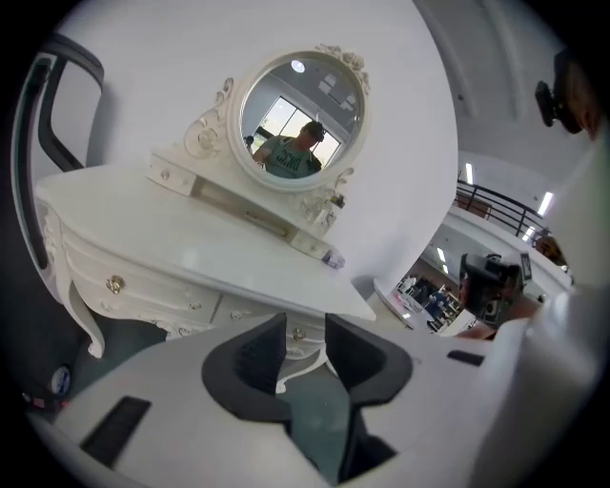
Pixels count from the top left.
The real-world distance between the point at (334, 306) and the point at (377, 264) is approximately 884 millimetres.
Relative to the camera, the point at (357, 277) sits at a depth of 1076 millimetres.
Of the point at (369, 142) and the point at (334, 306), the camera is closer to the point at (334, 306).
